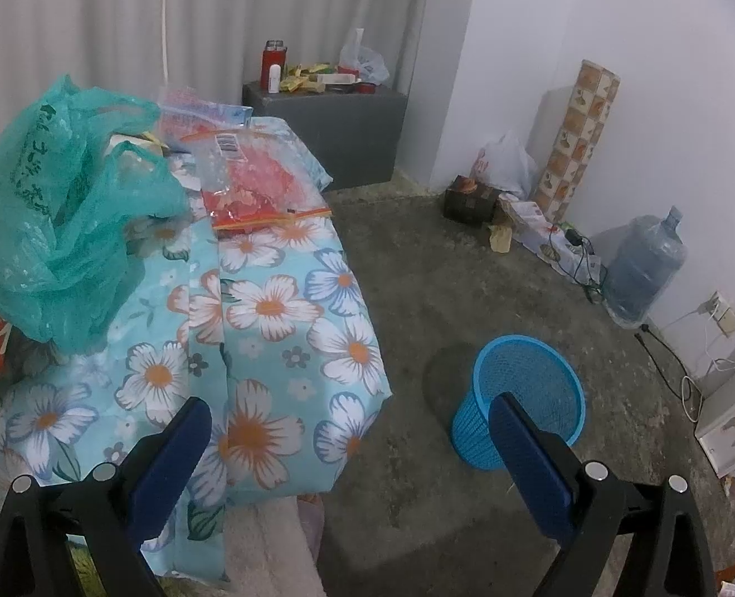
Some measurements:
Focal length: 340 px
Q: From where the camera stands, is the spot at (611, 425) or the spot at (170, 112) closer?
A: the spot at (170, 112)
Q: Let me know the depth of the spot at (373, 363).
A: ~9.7 in
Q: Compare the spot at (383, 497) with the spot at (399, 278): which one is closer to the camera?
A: the spot at (383, 497)
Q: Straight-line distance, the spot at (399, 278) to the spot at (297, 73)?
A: ~32.4 in
